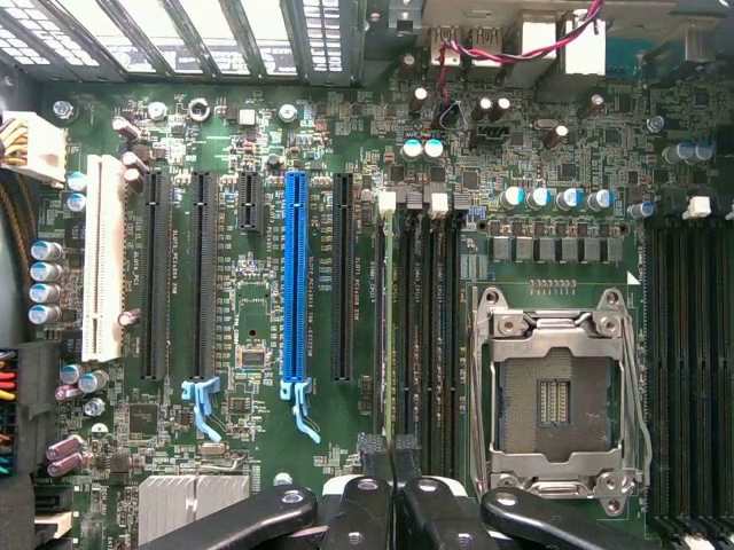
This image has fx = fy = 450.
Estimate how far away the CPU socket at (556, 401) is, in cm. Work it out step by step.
Real span: about 7.7 cm
Endpoints: (470, 401), (638, 402)
Apparent span = sqrt((638 - 470)^2 + (402 - 401)^2) = 168 px
Distance from the camera = focal length * real span / apparent span = 450 * 7.7 / 168 = 20.6 cm
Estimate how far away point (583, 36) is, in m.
0.18
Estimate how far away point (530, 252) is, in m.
0.20
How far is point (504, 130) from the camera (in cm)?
20.0
